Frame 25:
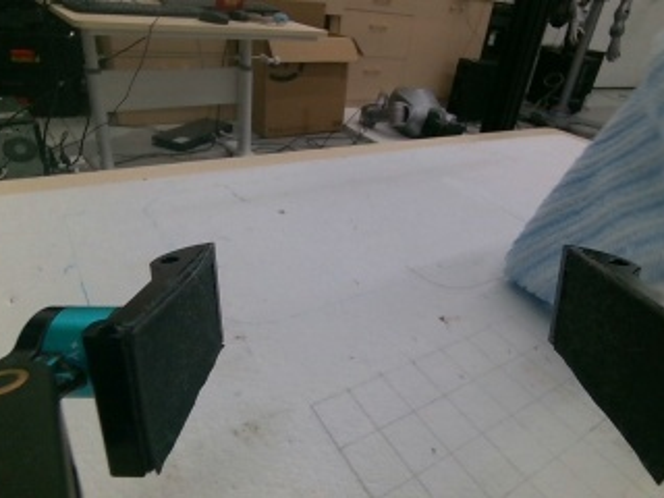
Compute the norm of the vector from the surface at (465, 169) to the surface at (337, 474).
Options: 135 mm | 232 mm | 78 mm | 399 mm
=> 399 mm
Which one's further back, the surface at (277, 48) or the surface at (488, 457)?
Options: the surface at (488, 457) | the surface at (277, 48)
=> the surface at (277, 48)
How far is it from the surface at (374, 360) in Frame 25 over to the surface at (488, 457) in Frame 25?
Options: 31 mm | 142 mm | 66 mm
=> 66 mm
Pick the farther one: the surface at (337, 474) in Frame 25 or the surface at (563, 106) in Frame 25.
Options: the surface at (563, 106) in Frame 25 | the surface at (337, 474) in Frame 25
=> the surface at (563, 106) in Frame 25
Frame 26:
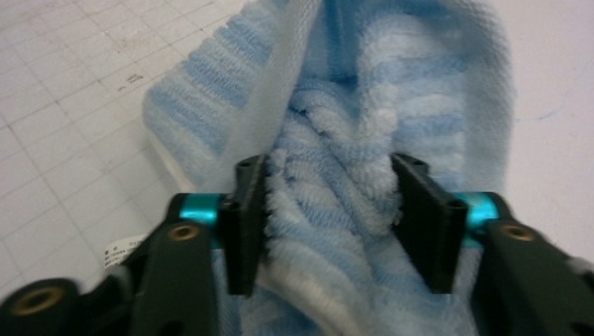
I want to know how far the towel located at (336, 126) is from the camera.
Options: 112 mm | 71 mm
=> 112 mm
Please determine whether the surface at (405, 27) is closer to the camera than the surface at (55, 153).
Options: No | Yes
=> Yes
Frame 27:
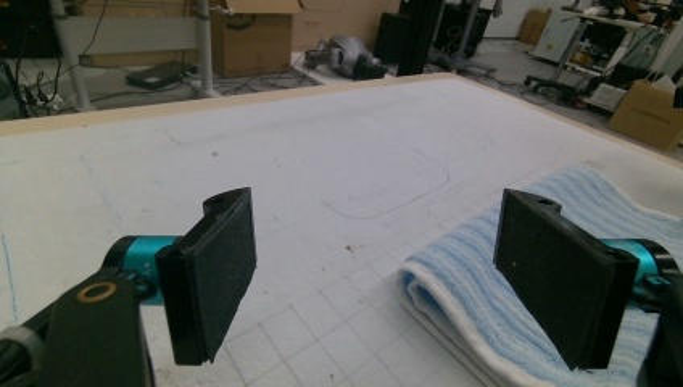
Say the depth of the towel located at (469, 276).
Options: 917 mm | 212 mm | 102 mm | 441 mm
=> 212 mm
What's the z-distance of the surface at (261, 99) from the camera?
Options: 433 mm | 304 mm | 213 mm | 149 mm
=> 433 mm
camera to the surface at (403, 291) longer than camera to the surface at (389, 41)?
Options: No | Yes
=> No
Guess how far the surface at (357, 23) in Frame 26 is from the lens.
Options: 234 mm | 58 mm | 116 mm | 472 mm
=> 116 mm
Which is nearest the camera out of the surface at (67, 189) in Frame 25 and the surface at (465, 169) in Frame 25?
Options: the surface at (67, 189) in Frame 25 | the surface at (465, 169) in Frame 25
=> the surface at (67, 189) in Frame 25
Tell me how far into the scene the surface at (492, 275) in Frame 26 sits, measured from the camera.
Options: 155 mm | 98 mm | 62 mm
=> 62 mm
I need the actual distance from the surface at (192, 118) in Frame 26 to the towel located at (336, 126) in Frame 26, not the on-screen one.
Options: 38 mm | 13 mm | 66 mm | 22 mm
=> 66 mm
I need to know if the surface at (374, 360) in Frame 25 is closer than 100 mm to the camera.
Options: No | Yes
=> No
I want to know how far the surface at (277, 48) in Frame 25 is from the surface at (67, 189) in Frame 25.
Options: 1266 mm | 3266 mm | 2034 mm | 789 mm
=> 2034 mm
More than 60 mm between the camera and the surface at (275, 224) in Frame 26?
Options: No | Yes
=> Yes
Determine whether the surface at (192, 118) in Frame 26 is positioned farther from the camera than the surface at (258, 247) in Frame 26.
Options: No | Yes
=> Yes
